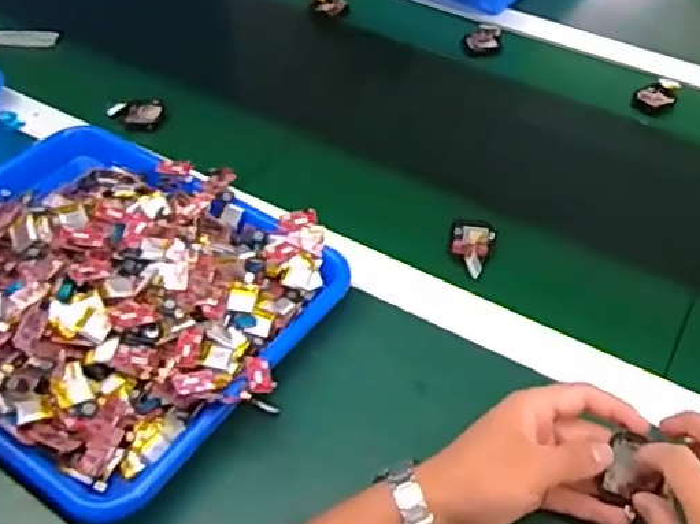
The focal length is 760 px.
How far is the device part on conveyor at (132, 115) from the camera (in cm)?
78.0
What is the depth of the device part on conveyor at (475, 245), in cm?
66.6
